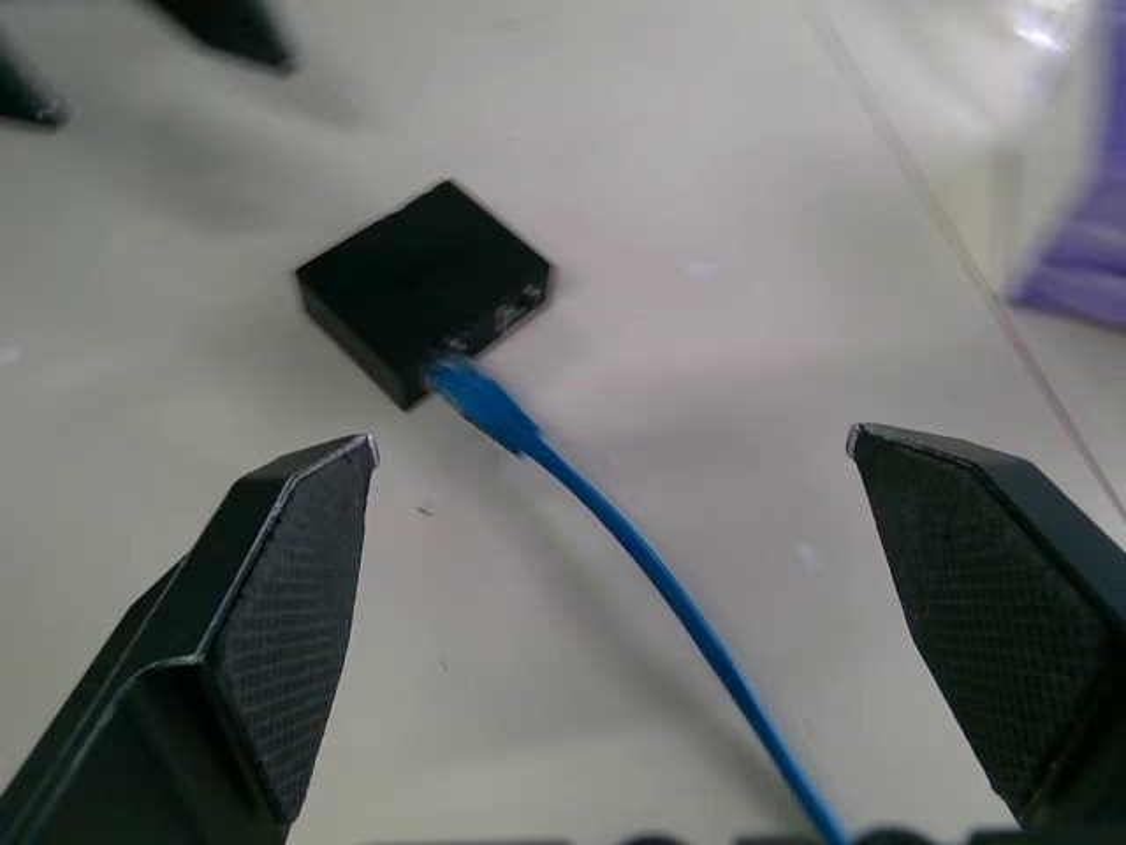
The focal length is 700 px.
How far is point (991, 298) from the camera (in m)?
0.243
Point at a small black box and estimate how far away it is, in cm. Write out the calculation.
Location: (435, 280)
Endpoints: (343, 346), (502, 224)
Apparent span = sqrt((502 - 343)^2 + (346 - 224)^2) = 200 px
True span ≈ 6.1 cm
Depth = focal length * true span / apparent span = 700 * 6.1 / 200 = 21.4 cm
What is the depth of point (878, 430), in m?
0.101
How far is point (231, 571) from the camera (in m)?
0.064
